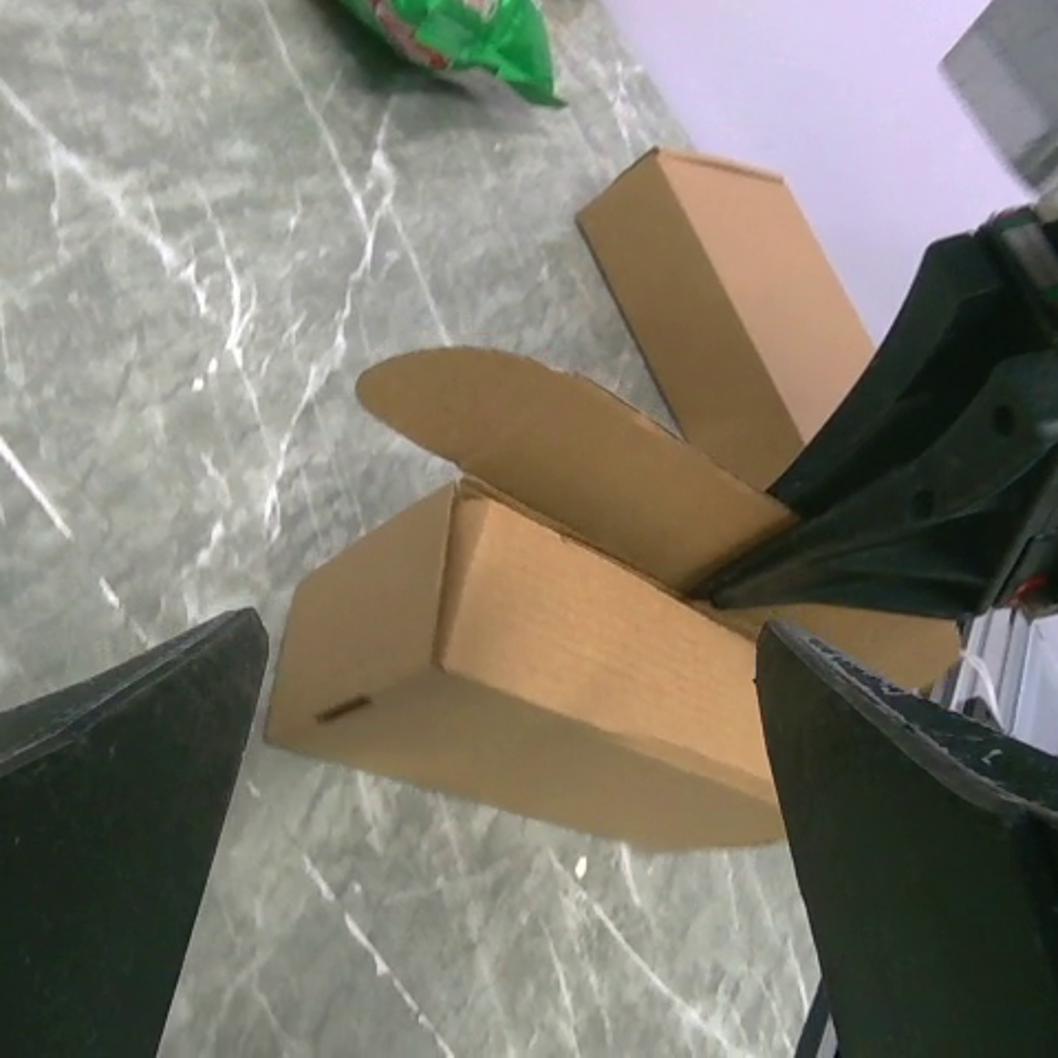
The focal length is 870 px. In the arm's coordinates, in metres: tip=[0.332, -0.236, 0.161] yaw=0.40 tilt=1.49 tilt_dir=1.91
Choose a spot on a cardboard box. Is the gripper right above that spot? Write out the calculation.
Cardboard box: pixel (505, 651)
Where the gripper would land: (194, 816)
Gap right in the picture ≈ 0.037 m
Gap up in the picture ≈ 0.028 m
Picture right, in the arm's axes = (cos(yaw), sin(yaw)) = (cos(0.40), sin(0.40)) = (0.921, 0.389)
Picture up, in the arm's axes = (-sin(yaw), cos(yaw)) = (-0.389, 0.921)
Move = gap right × picture right + gap up × picture up = 0.037 × (0.921, 0.389) + 0.028 × (-0.389, 0.921) = (0.023, 0.040) m
Goal = tip + move = (0.332, -0.236) + (0.023, 0.040) = (0.355, -0.196) m
Length of the move = √(0.023² + 0.040²) = 0.046 m
Lined up (within 0.02 m)? 0.046 ≥ 0.02, so no
